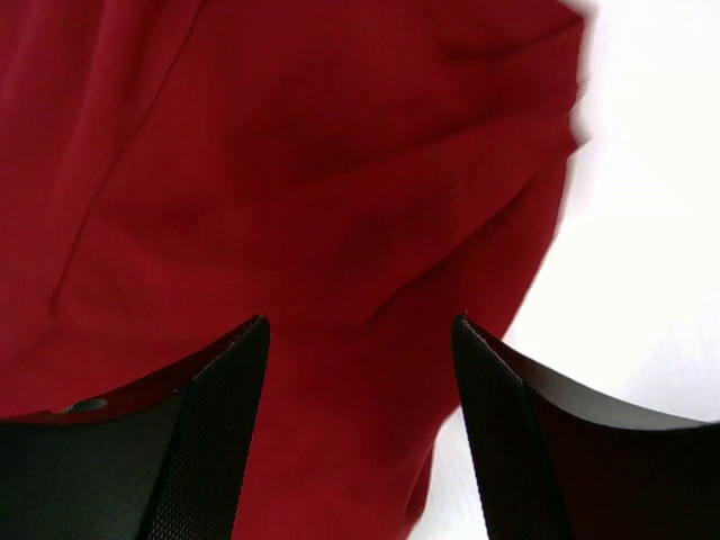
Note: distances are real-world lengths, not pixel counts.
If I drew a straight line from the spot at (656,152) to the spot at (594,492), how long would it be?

They're about 6in apart.

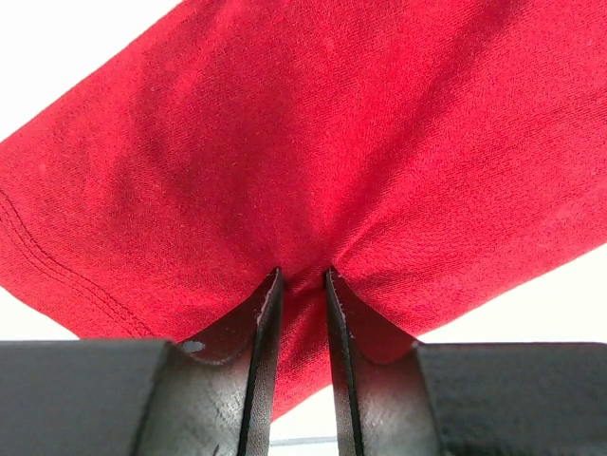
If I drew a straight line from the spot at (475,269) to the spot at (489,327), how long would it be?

They're about 2in apart.

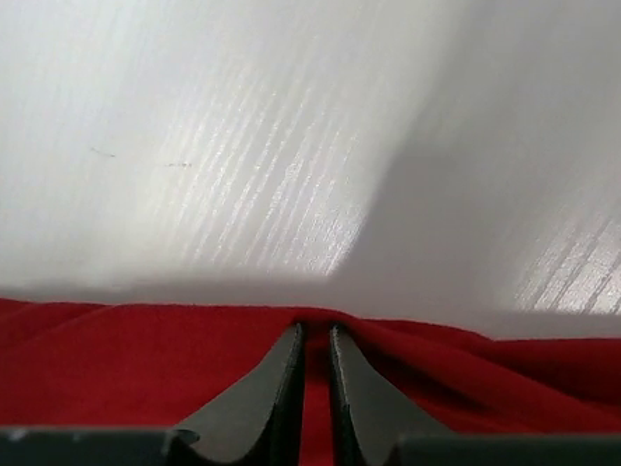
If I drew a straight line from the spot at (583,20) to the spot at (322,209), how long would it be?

They're about 3in apart.

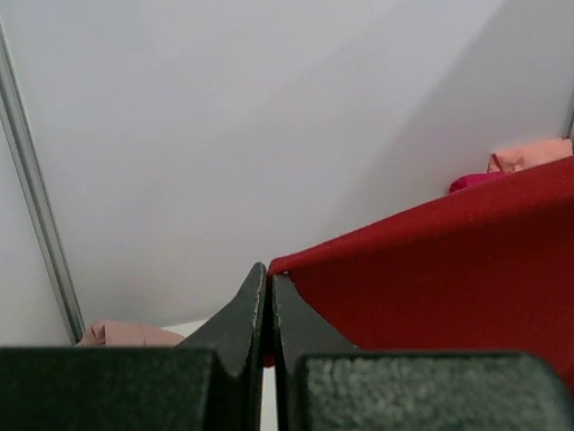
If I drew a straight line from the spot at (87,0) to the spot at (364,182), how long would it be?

They're about 25in apart.

